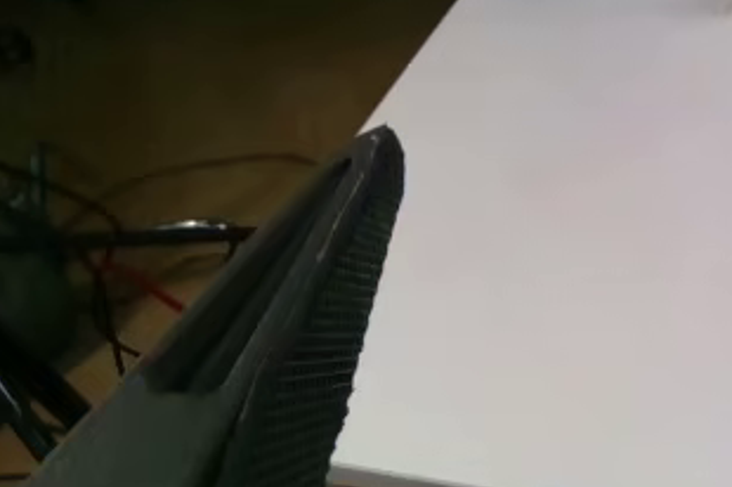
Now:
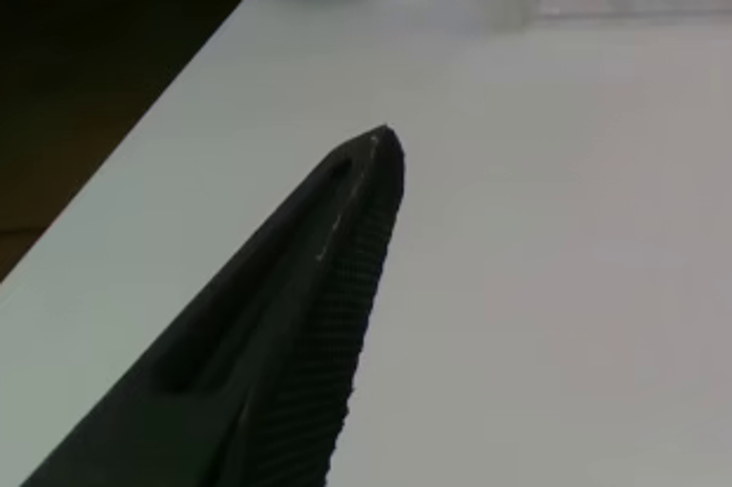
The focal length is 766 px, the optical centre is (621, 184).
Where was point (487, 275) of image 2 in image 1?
[689, 251]
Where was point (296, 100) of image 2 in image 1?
[523, 73]
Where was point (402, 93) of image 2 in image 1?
[616, 71]
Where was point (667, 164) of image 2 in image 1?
out of view
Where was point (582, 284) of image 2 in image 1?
out of view
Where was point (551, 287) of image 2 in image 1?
out of view
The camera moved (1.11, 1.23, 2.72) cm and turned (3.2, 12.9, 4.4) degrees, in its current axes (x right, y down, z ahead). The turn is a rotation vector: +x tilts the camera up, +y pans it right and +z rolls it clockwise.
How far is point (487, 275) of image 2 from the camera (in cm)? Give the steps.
Match in image 1: (689, 251)
Lens distortion: small
Without the rotation = (689, 251) rotated by (-3.2, -12.9, -4.4) degrees = (522, 296)
Disparity in x = 522 − 487 = 35 px
Pixels from centre = 522 − 621 = -99 px
Depth = (focal length × move right − pixels from centre × move ahead) / disparity = (766 × 1.11 − (-99) × 2.72) / 35 = (850.26 − (-269.28)) / 35 = 1119.54 / 35 = 32.0 cm
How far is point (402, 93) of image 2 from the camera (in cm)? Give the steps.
Match in image 1: (616, 71)
Lens distortion: small
Without the rotation = (616, 71) rotated by (-3.2, -12.9, -4.4) degrees = (434, 119)
Disparity in x = 434 − 402 = 32 px
Pixels from centre = 434 − 621 = -187 px
Depth = (focal length × move right − pixels from centre × move ahead) / disparity = (766 × 1.11 − (-187) × 2.72) / 32 = (850.26 − (-508.64)) / 32 = 1358.9 / 32 = 42.5 cm
